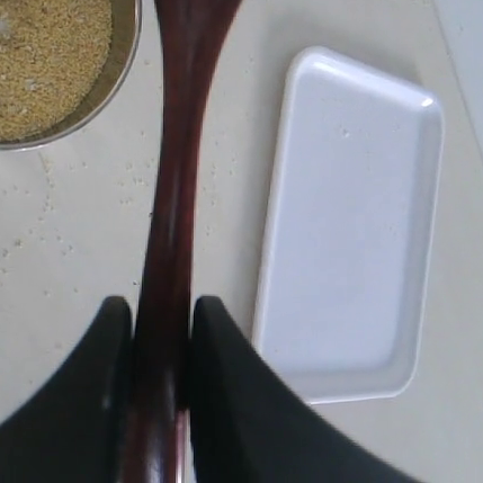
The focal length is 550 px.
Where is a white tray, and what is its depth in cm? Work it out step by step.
Pixel: (348, 235)
Endpoints: (328, 401), (368, 67)
Apparent size = sqrt((368 - 328)**2 + (401 - 67)**2) = 336 px
Physical size ~ 26.2 cm
Depth = focal length * physical size / apparent size = 550 * 26.2 / 336 = 42.9 cm
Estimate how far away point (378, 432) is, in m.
0.479
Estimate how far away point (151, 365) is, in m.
0.100
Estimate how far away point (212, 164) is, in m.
0.373
